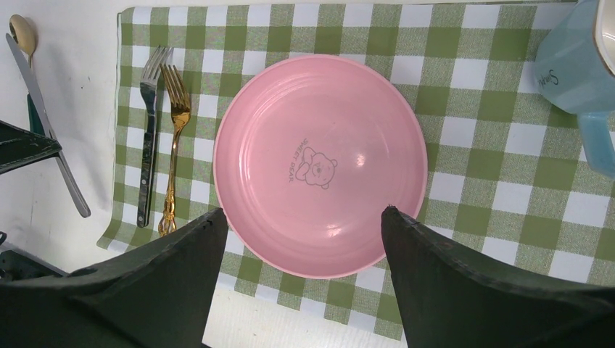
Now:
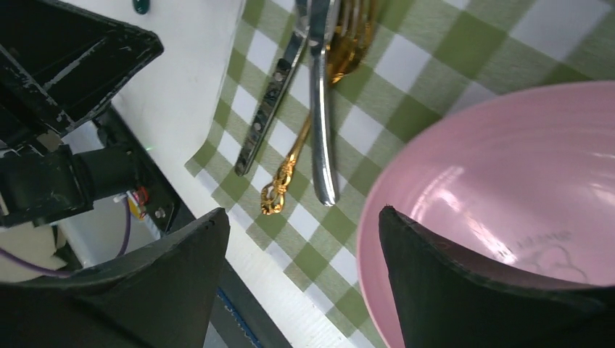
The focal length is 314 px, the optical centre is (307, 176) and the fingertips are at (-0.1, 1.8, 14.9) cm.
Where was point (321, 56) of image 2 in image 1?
[169, 122]
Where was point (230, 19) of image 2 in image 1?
[109, 129]
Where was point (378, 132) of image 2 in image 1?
[212, 144]
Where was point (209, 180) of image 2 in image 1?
[120, 245]
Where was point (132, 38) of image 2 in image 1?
[39, 140]
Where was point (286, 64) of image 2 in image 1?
[149, 134]
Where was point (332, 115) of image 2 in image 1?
[185, 150]
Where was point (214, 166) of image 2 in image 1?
[122, 233]
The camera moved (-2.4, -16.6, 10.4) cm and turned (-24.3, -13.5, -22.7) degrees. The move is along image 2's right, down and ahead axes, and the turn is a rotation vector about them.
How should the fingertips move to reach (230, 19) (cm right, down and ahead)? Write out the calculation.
In image 1: (109, 129)
Lens distortion: small
With the camera's turn undone = (109, 129) rotated by (24.3, 13.5, 22.7) degrees = (232, -80)
Parallax in y = -80 − 19 = -99 px
Pixels from centre = -80 − 176 = -256 px
Depth = (focal length × move down − pixels from centre × move ahead) / parallax = (314 × (-16.6) − (-256) × 10.4) / (-99) = (-5212.4 − (-2662.4)) / (-99) = -2550 / (-99) = 25.8 cm
Right of the camera ≈ -6.4 cm
Down from the camera ≈ -13.1 cm
Offset = (right, down, depth) − fingertips = (-6.4, -13.1, 25.8) − (-0.1, 1.8, 14.9) = (-6.3, -14.9, 10.9) cm
Would the fingertips close on that exact spot? no
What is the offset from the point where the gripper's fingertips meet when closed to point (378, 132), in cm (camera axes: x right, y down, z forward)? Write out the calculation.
In image 1: (212, 144)
Lens distortion: small
With the camera's turn undone = (212, 144) rotated by (24.3, 13.5, 22.7) degrees = (329, -24)
Parallax in y = -24 − 132 = -156 px
Pixels from centre = -24 − 176 = -200 px
Depth = (focal length × move down − pixels from centre × move ahead) / parallax = (314 × (-16.6) − (-200) × 10.4) / (-156) = (-5212.4 − (-2080)) / (-156) = -3132.4 / (-156) = 20.1 cm
Right of the camera = (x − centre x) × depth / focal length = (378 − 307) × 20.1 / 314 = 4.5 cm
Down from the camera = (y − centre y) × depth / focal length = (132 − 176) × 20.1 / 314 = -2.8 cm
Offset = (right, down, depth) − fingertips = (4.5, -2.8, 20.1) − (-0.1, 1.8, 14.9) = (4.6, -4.6, 5.2) cm
Would the fingertips close on that exact spot? no
